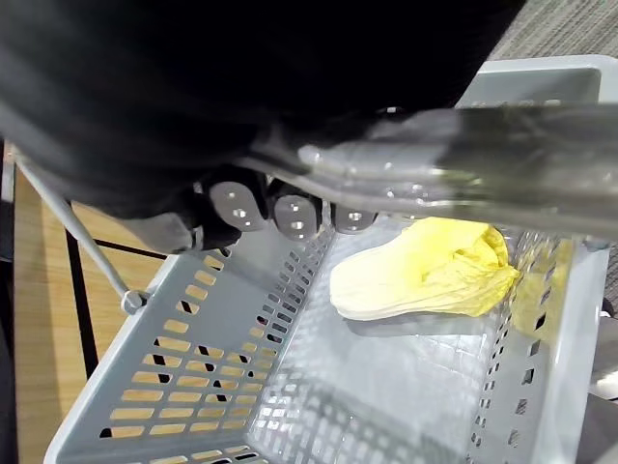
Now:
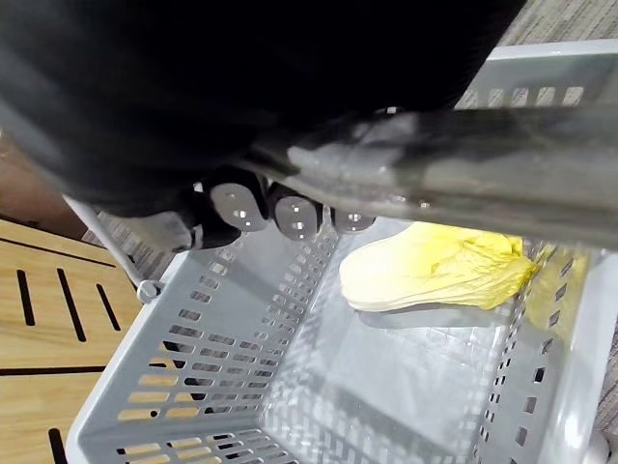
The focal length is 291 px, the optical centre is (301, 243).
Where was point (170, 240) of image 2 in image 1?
on the gripper
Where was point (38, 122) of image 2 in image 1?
on the gripper
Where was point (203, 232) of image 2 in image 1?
on the gripper
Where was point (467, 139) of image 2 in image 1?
on the gripper
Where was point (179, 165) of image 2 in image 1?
on the gripper
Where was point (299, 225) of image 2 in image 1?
on the gripper
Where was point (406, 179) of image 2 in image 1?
moved
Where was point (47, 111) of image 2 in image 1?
on the gripper
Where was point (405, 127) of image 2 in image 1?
on the gripper
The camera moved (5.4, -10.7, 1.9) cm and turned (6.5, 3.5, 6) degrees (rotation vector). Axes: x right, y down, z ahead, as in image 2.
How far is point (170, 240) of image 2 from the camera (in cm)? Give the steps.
In image 1: it moves with the camera, so can't triangulate
Depth by eye ~ 9.1 cm
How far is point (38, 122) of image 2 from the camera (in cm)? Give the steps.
In image 1: it moves with the camera, so can't triangulate
Depth by eye ~ 4.8 cm
